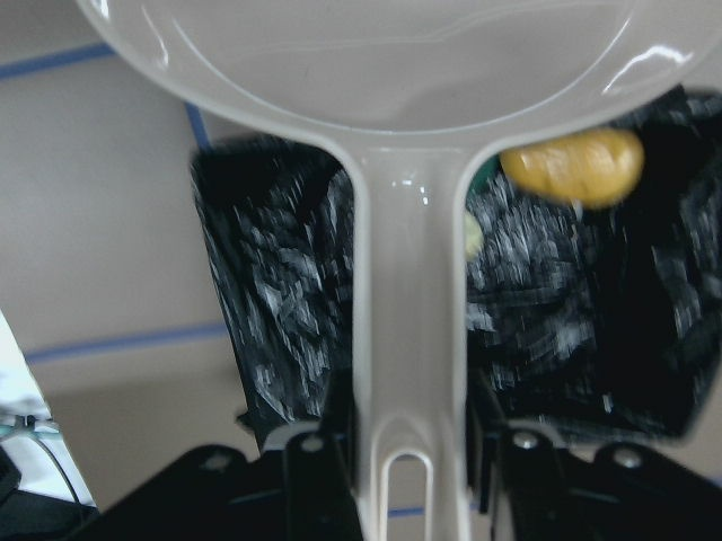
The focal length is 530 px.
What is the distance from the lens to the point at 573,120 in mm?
178

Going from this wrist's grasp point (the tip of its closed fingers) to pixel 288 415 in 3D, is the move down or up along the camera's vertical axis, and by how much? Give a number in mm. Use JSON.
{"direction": "down", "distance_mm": 84}

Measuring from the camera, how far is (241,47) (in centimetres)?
19.1

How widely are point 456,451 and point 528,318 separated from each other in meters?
0.304

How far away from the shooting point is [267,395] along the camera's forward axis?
0.435 m

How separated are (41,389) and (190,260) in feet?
0.725

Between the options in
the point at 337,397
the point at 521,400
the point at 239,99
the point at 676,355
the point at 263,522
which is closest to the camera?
the point at 263,522

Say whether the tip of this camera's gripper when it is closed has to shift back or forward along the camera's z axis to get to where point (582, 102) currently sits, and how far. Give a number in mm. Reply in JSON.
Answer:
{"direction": "forward", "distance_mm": 30}

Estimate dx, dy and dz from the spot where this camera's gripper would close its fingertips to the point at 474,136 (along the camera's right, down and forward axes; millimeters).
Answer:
(21, -80, 6)

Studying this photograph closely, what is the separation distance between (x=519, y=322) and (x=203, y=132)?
29.4cm

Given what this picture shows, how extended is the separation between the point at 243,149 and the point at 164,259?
15.4cm

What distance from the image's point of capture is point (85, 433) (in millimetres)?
540

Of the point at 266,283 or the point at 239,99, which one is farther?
the point at 266,283

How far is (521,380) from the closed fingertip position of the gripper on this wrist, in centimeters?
30.3

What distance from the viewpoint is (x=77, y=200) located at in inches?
17.47

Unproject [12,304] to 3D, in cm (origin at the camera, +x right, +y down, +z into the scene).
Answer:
(-33.1, 3.3, 48.6)

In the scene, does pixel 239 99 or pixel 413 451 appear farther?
pixel 239 99

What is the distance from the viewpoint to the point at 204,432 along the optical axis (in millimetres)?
532

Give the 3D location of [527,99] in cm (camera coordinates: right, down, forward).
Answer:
(5.9, -6.3, 19.7)

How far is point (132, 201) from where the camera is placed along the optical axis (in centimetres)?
44.2

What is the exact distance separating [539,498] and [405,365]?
2.50 inches

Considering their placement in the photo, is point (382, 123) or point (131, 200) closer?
point (382, 123)

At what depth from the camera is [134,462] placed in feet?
1.811

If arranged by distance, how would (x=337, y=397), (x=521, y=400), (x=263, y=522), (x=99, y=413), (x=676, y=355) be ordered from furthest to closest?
1. (x=99, y=413)
2. (x=521, y=400)
3. (x=676, y=355)
4. (x=337, y=397)
5. (x=263, y=522)

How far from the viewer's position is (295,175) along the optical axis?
376mm

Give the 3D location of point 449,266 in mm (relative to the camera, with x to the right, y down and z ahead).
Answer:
(22, -1, 146)

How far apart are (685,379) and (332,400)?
0.354m
